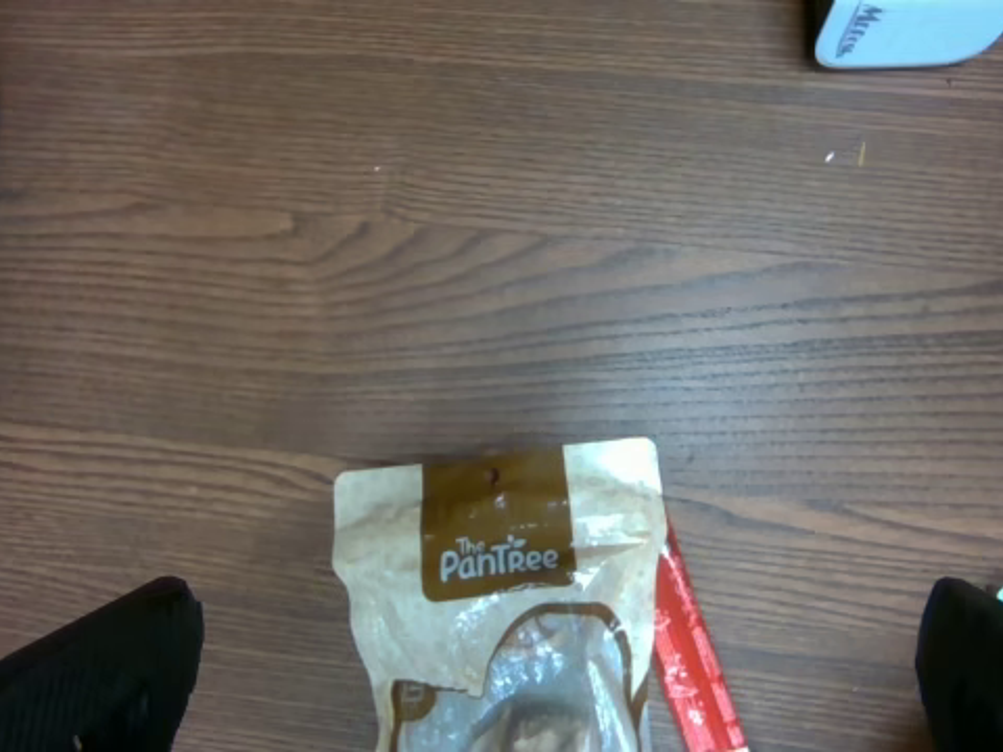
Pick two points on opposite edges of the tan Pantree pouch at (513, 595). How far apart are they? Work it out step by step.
Real size ≈ 14.2 cm
Edges: (350, 595), (652, 595)
Size in pixels = 652 - 350 = 302 px
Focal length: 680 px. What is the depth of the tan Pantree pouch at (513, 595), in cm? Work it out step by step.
Distance = focal length · real size / size in pixels = 680 · 14.2 / 302 = 32.0 cm
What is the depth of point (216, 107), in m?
0.359
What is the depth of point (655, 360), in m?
0.339
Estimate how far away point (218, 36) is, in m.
0.363
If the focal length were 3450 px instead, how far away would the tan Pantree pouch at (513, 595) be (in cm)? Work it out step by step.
Distance = focal length · real size / size in pixels = 3450 · 14.2 / 302 = 162.2 cm
